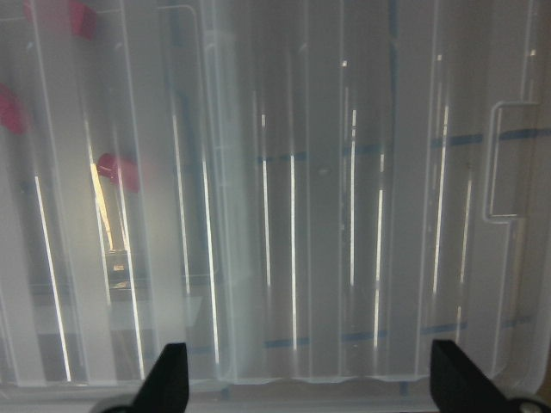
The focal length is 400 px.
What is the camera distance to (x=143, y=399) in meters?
0.109

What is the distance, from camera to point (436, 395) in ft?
0.463

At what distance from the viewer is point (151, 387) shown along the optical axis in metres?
0.114

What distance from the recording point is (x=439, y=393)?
138 millimetres

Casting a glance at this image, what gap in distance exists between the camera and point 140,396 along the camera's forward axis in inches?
4.35
